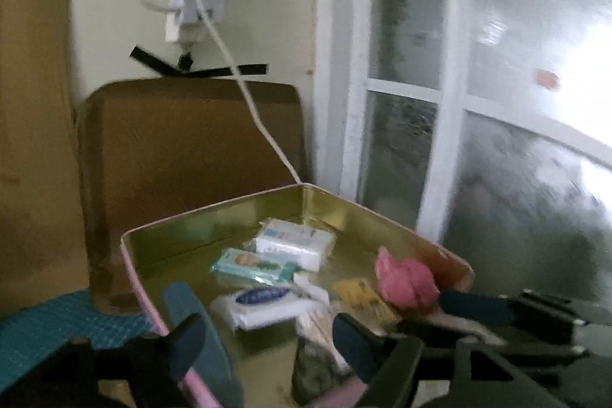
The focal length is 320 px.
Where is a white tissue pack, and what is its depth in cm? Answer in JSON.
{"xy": [294, 241], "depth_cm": 42.1}
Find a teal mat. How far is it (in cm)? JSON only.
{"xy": [19, 350], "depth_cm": 27.3}
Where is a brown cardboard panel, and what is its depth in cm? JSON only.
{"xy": [192, 155], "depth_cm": 43.0}
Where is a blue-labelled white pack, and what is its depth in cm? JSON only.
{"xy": [262, 304], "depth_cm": 31.8}
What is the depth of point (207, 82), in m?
0.404
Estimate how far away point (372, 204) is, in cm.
58.5
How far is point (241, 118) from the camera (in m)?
0.447
